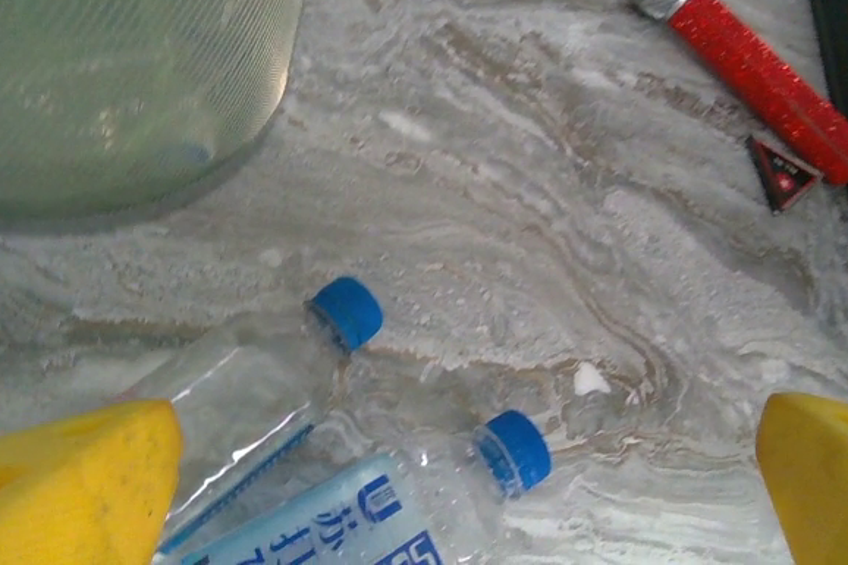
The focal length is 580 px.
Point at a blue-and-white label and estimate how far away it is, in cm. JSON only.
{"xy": [310, 530], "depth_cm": 19.1}
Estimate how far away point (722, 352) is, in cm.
34.8
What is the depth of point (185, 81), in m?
0.204
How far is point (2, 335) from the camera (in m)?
0.235
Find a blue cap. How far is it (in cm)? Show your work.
Pixel: (344, 311)
Edge pixels: (328, 284), (370, 339)
Size in pixels = √((370 − 328)² + (339 − 284)²) = 69 px
Physical size ≈ 3.0 cm
Distance from the camera = focal length × physical size / size in pixels = 580 × 3.0 / 69 = 25.2 cm
